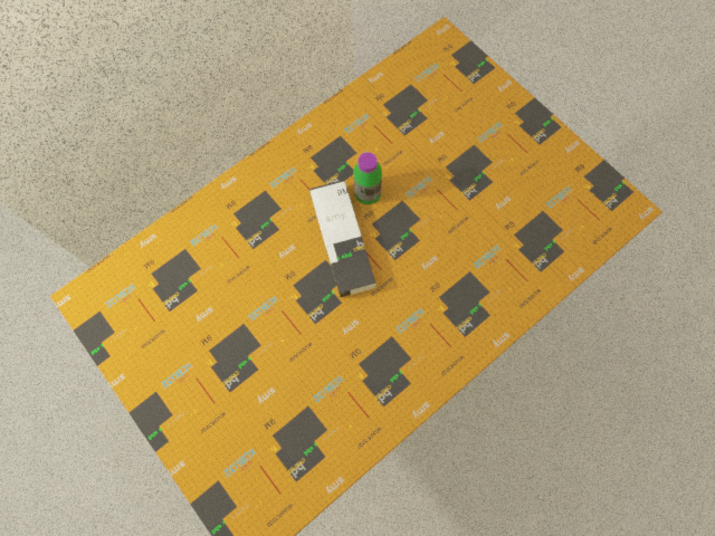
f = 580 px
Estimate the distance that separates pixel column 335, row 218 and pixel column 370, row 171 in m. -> Approximately 0.107 m
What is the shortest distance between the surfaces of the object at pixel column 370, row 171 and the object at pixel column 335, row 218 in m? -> Approximately 0.013 m
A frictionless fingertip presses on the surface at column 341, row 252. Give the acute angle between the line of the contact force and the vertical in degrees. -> Approximately 0 deg
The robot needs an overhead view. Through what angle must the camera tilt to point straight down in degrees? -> Approximately 19 deg
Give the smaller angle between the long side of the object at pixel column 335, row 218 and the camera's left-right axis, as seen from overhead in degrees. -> Approximately 74 deg
